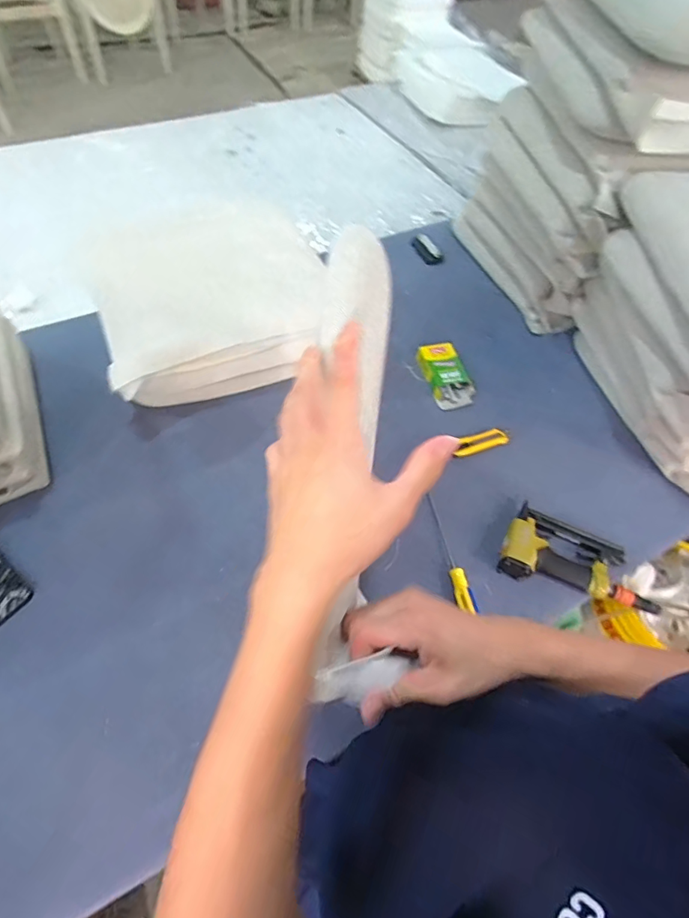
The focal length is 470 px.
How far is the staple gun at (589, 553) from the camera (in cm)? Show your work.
Endpoints: (504, 537), (661, 609)
Physical size ≈ 29.4 cm
Size in the image = √((661 − 504)² + (609 − 537)²) = 173 px
Distance = focal length × physical size / size in the image = 470 × 29.4 / 173 = 79.9 cm
